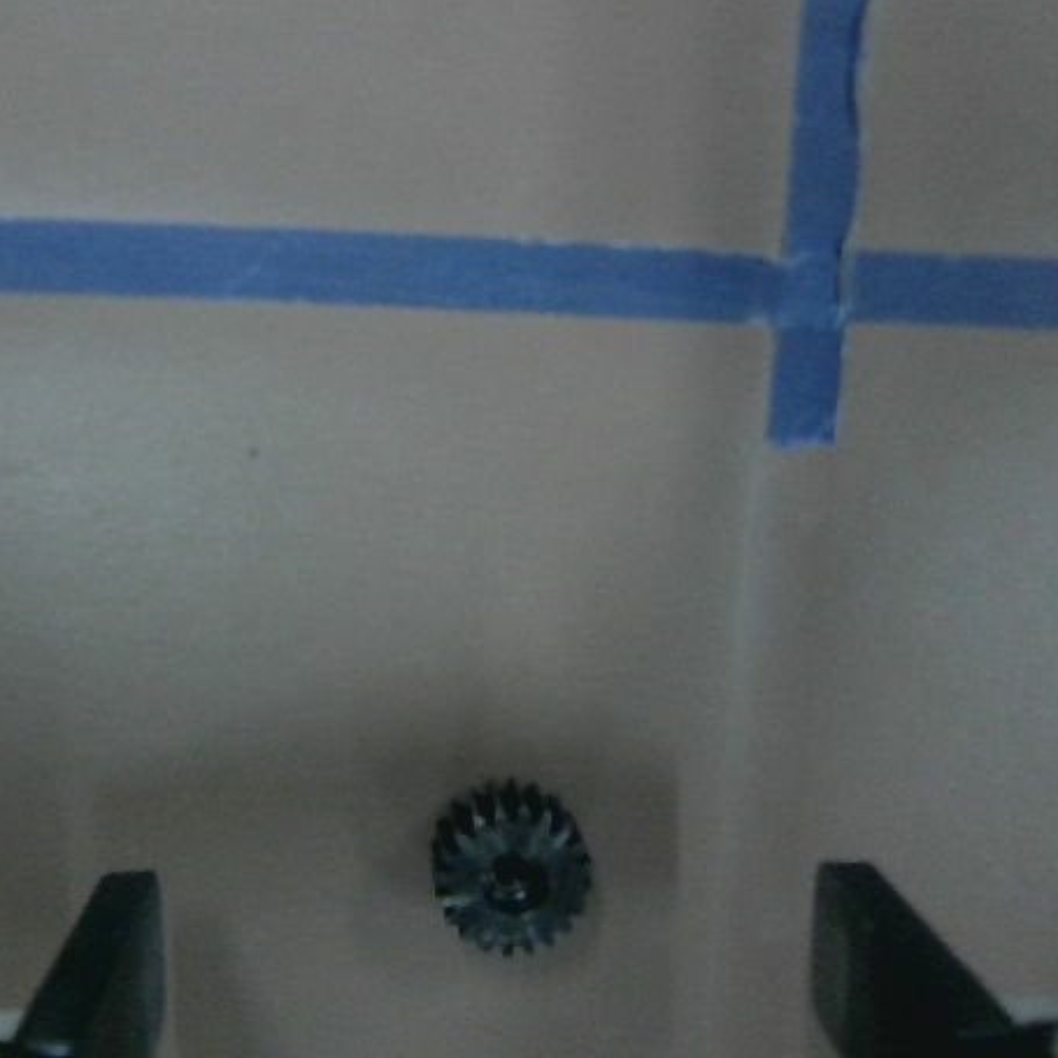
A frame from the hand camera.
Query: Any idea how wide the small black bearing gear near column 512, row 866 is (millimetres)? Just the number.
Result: 23
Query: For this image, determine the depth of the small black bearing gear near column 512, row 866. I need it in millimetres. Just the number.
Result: 155
